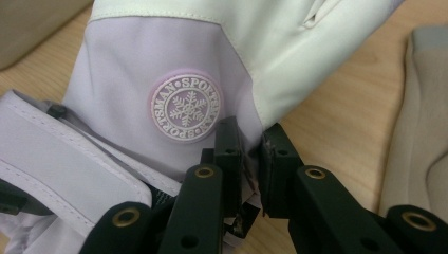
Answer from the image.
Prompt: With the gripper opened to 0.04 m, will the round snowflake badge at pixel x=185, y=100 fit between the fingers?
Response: Yes.

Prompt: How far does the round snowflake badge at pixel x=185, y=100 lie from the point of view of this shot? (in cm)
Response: 8.9 cm.

